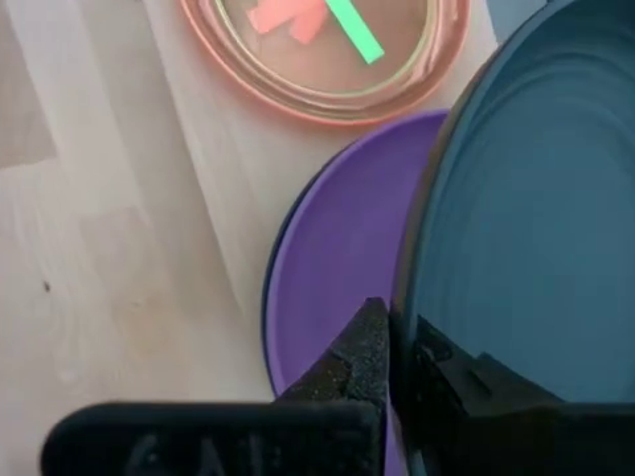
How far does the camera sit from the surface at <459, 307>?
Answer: roughly 12.3 centimeters
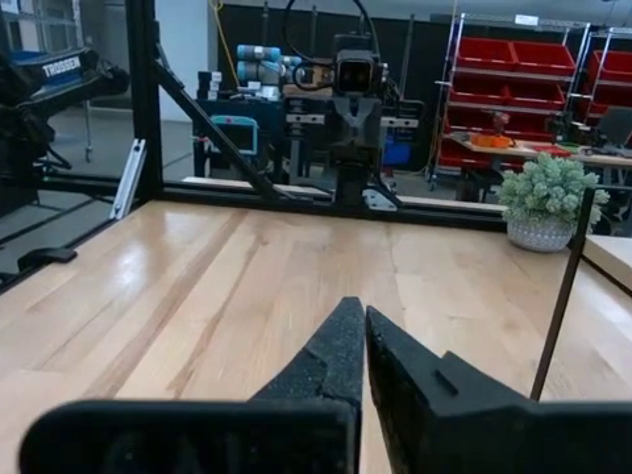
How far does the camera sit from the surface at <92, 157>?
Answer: roughly 412.7 centimeters
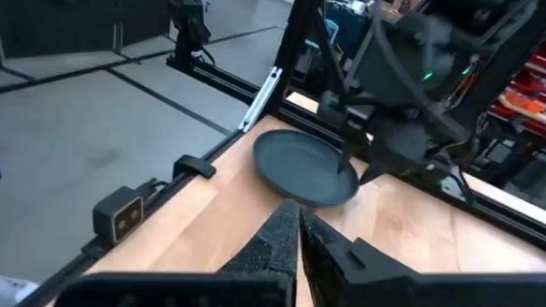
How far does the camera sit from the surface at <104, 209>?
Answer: roughly 30.0 centimeters
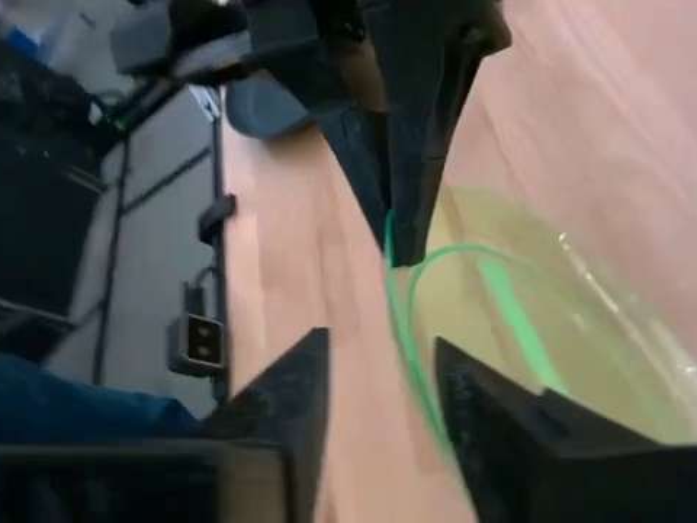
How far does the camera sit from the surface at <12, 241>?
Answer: roughly 227.7 centimeters
